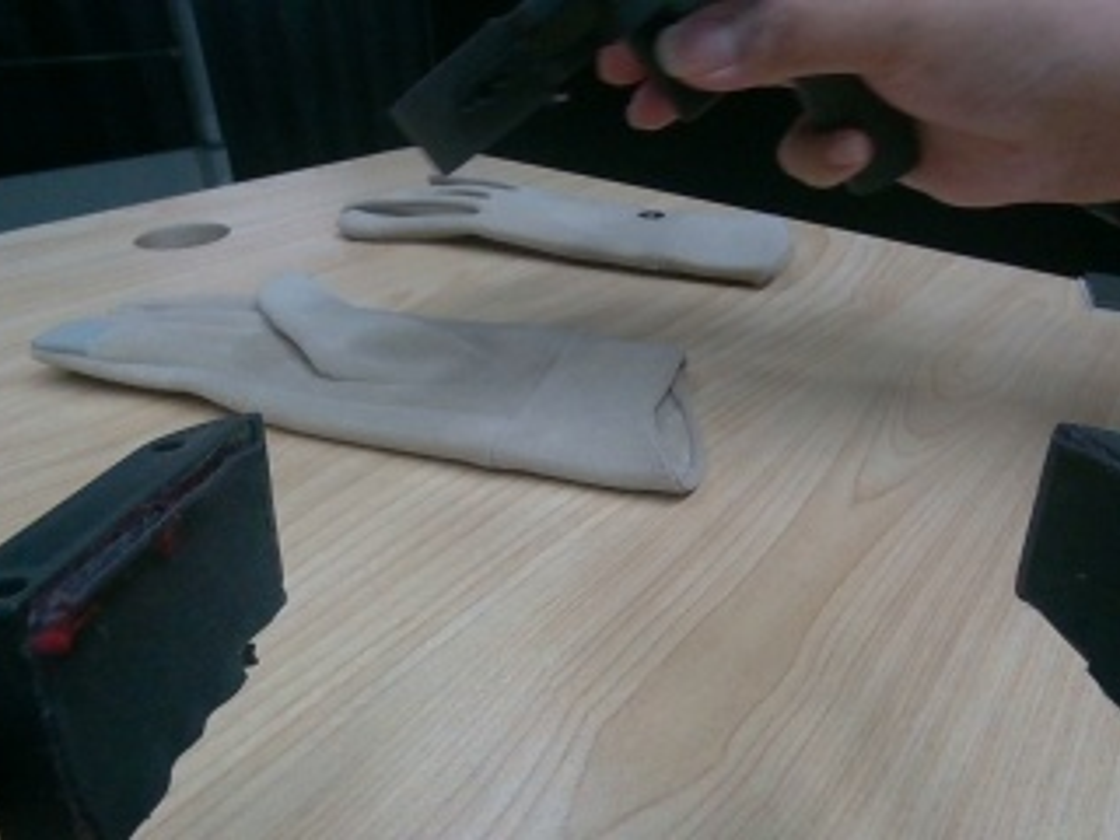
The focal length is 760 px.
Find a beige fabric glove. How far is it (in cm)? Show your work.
Position in the image: (722, 246)
Edges: (363, 203), (787, 252)
Apparent span = sqrt((787 - 363)^2 + (252 - 203)^2) = 427 px
Actual span: about 23.3 cm
Depth = focal length * actual span / apparent span = 760 * 23.3 / 427 = 41.5 cm
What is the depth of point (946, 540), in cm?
20.4
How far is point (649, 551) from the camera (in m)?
0.201
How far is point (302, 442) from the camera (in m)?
0.245
